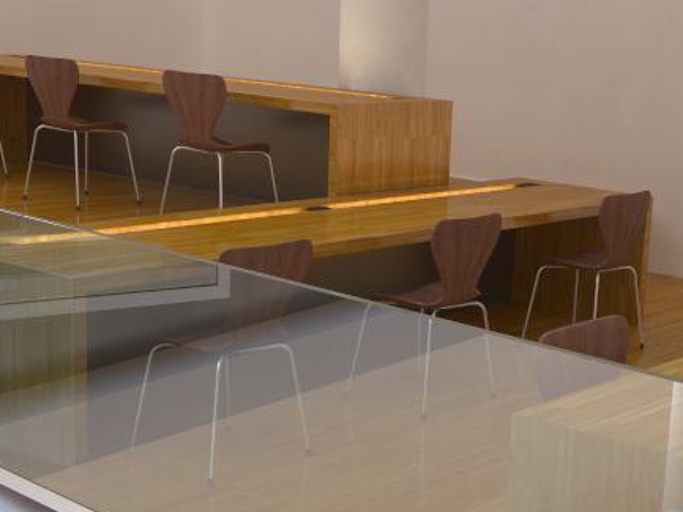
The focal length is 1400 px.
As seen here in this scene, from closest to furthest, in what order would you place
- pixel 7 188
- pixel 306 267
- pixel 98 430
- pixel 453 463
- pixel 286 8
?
pixel 453 463 → pixel 98 430 → pixel 306 267 → pixel 7 188 → pixel 286 8

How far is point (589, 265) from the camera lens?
5.83 meters

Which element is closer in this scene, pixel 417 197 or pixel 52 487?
pixel 52 487

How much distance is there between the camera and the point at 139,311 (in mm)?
3634

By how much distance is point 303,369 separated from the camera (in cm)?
319

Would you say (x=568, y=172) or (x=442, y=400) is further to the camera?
(x=568, y=172)

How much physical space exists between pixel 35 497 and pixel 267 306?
1242mm

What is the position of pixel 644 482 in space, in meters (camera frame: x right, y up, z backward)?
(0.56, -0.42, -2.51)

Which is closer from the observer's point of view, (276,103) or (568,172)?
(276,103)

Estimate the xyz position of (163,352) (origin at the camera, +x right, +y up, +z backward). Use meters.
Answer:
(-0.44, -0.24, -3.58)

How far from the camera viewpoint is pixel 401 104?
613 cm

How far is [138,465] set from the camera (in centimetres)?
371

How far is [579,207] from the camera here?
5.88 metres

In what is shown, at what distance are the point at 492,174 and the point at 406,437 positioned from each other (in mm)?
5642

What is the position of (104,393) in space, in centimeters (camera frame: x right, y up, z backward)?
(-62, -37, -379)

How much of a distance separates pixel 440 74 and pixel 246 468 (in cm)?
560

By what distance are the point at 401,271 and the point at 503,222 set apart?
84 centimetres

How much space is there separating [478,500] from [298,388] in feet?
1.87

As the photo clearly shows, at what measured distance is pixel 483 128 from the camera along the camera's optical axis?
8.49 metres

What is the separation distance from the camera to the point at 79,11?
30.6 ft

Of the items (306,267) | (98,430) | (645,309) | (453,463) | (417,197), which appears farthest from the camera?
(645,309)

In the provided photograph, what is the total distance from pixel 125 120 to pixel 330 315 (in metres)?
5.02

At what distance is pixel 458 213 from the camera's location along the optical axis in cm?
554
